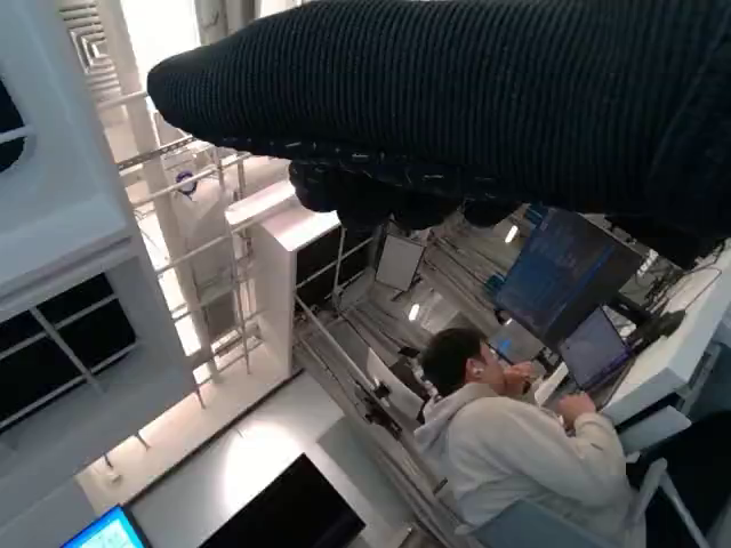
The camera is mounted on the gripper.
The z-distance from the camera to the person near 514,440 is 100.2 cm.
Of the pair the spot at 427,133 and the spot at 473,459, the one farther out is the spot at 473,459.
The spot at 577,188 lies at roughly 6.1 cm from the camera.
